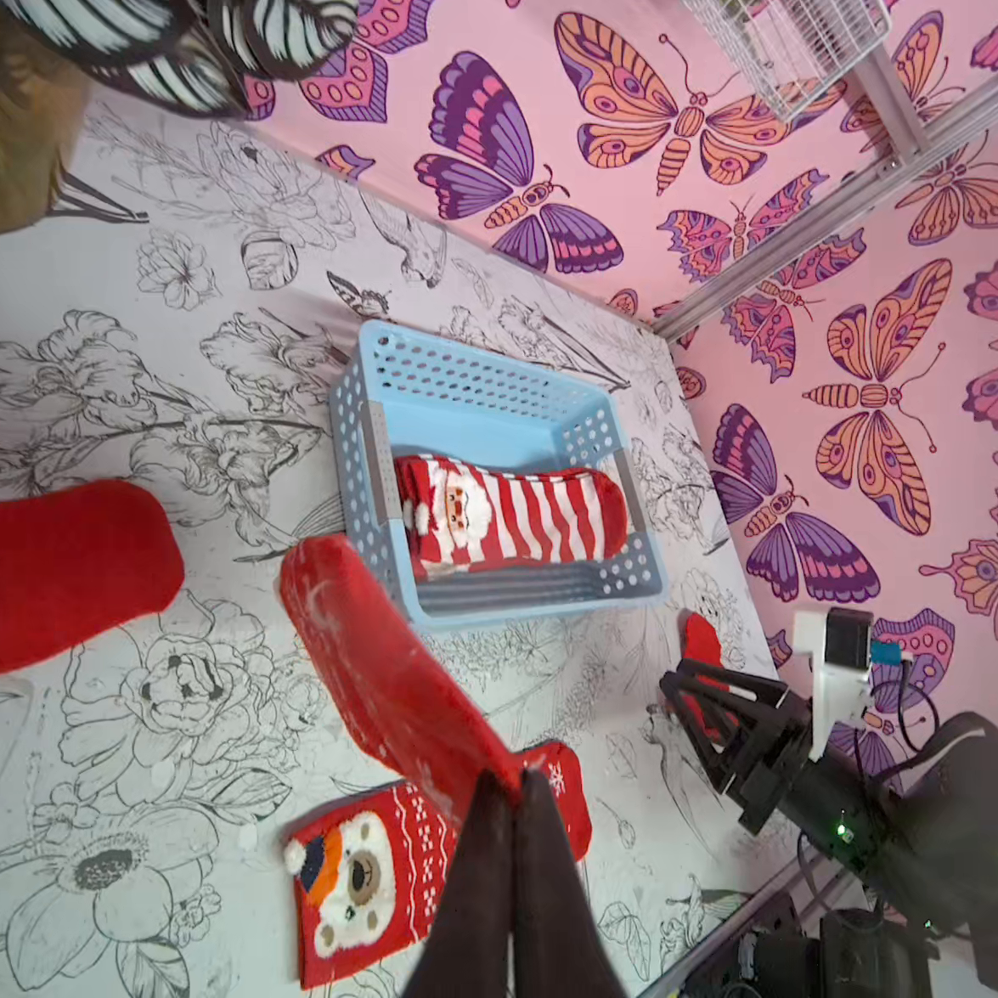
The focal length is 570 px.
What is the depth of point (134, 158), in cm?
42.6
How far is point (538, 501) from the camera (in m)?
0.517
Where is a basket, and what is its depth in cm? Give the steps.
Pixel: (426, 394)
Opposite edges: (478, 349), (514, 617)
Size in the image = √((514 - 478)² + (617 - 349)²) = 270 px
Physical size ≈ 21.7 cm
Depth = focal length · physical size / size in the image = 570 · 21.7 / 270 = 45.8 cm
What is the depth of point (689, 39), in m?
0.566
